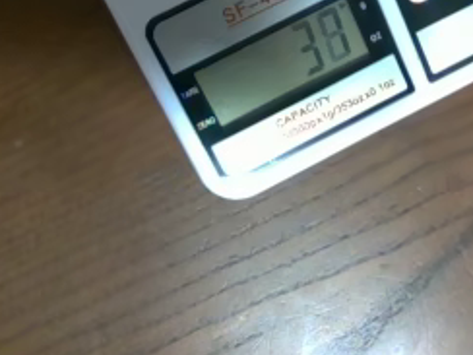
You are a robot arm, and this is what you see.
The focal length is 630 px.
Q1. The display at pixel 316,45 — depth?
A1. I'd say 19.2 cm.

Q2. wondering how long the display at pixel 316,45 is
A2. I make the display at pixel 316,45 about 5.0 cm.

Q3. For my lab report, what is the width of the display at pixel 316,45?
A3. Roughly 1.7 cm.

